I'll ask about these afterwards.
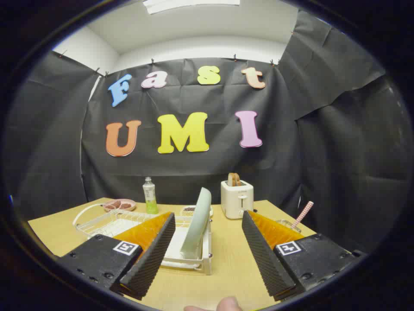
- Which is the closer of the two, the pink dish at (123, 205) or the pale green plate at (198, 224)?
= pale green plate
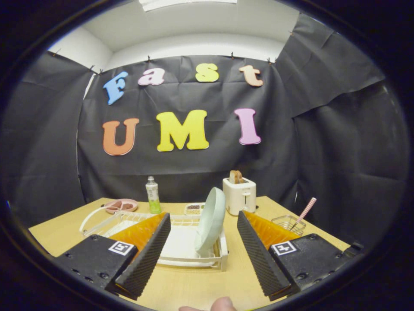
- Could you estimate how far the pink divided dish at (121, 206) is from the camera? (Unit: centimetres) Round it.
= 64
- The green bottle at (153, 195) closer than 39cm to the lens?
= No.
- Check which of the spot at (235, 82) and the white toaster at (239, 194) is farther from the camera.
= spot at (235, 82)
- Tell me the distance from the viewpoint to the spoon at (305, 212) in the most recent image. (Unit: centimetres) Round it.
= 27
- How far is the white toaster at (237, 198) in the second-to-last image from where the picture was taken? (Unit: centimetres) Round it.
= 56
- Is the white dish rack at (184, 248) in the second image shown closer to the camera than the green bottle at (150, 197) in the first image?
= Yes.
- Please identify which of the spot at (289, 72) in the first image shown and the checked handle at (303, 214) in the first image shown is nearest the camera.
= checked handle at (303, 214) in the first image shown
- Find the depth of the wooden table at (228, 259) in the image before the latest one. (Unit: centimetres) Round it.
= 25
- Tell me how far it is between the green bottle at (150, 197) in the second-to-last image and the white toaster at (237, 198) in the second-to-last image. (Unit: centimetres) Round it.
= 42
